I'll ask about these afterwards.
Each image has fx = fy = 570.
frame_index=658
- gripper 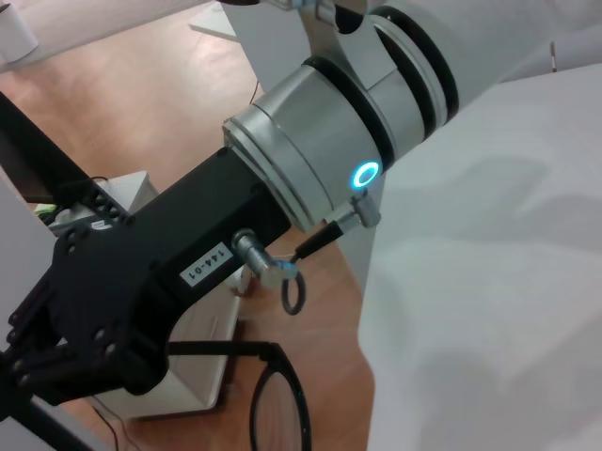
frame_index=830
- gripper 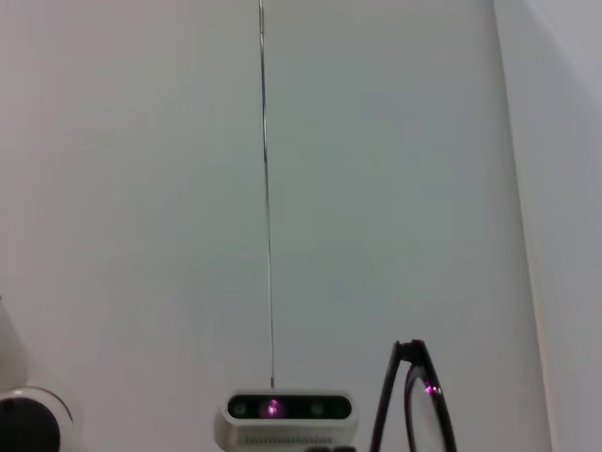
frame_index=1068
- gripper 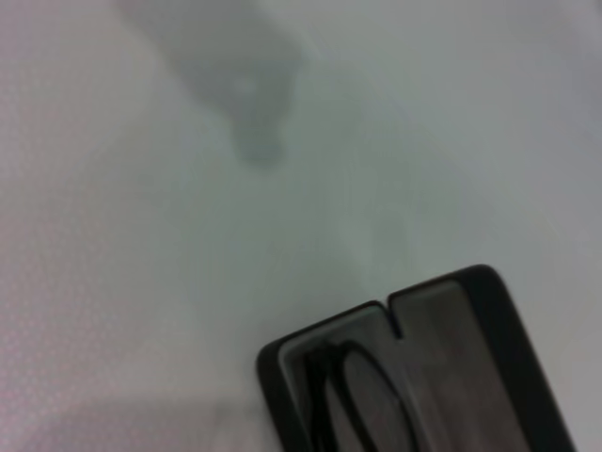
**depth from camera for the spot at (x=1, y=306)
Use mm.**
About 176mm from the camera.

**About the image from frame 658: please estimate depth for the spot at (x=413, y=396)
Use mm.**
It's roughly 463mm from the lens.

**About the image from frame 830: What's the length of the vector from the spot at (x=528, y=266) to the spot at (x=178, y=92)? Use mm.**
Somewhere around 521mm.

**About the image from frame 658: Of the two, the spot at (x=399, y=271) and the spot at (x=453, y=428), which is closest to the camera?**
That's the spot at (x=453, y=428).

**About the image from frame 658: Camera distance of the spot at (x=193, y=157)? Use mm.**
About 2342mm.

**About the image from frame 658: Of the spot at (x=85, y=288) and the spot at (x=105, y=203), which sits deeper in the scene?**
The spot at (x=105, y=203) is further away.

